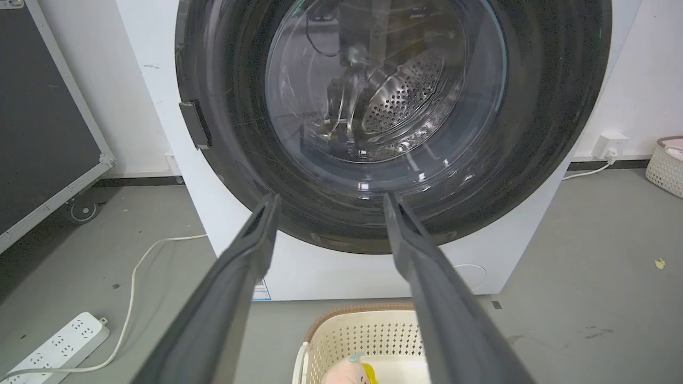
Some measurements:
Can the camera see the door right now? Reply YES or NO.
YES
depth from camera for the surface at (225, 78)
30.6 cm
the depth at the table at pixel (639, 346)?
This photo doesn't show any table.
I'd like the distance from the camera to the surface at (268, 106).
35.3 cm
